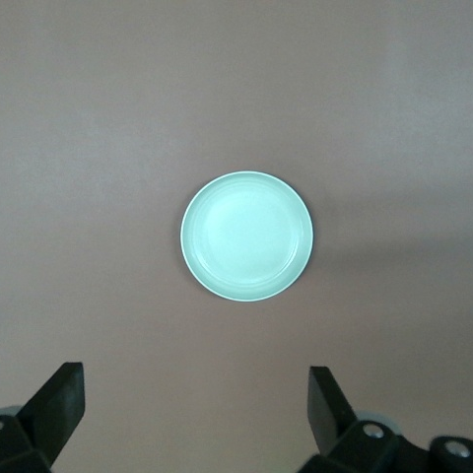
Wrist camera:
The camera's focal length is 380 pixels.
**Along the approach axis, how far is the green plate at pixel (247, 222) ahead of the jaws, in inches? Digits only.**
17.3

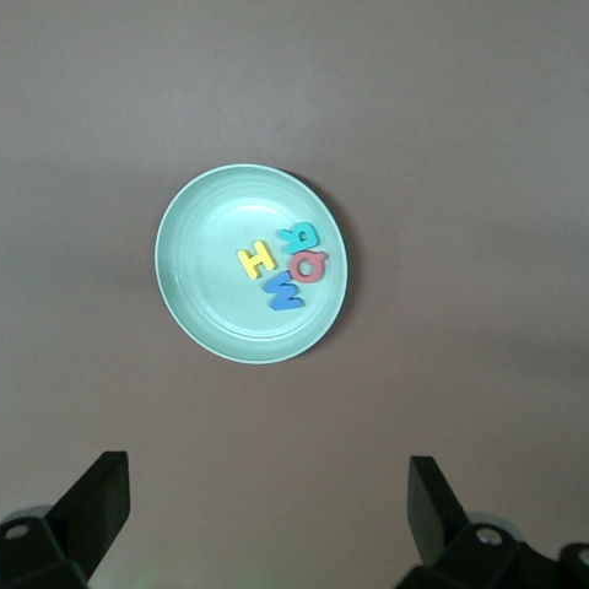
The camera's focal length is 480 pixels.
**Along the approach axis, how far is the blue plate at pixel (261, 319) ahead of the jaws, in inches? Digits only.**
13.3

